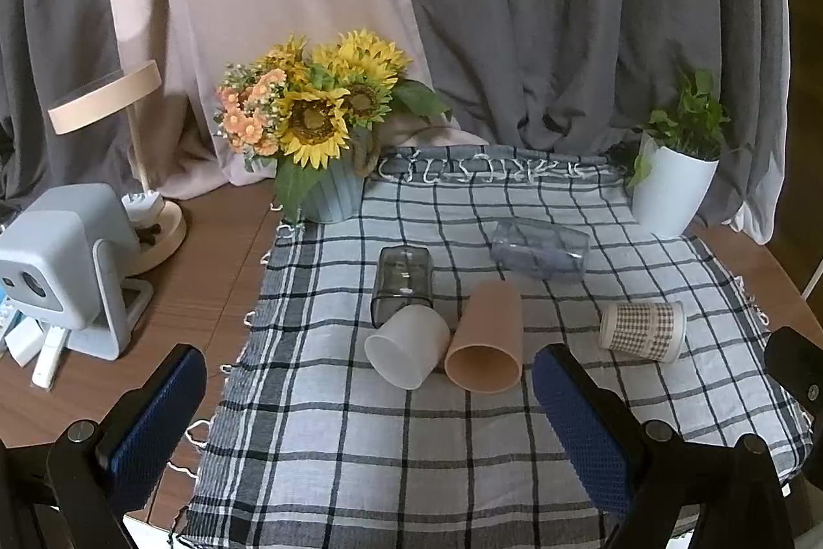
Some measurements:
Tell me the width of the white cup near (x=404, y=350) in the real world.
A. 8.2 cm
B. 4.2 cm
A. 8.2 cm
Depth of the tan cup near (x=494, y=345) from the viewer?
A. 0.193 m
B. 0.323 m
B. 0.323 m
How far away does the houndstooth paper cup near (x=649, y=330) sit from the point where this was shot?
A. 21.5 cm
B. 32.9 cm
B. 32.9 cm
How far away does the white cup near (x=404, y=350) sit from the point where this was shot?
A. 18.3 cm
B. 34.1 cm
B. 34.1 cm
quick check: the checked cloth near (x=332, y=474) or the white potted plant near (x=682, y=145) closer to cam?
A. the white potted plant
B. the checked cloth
B. the checked cloth
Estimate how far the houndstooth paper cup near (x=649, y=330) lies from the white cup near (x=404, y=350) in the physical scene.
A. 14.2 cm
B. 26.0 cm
B. 26.0 cm
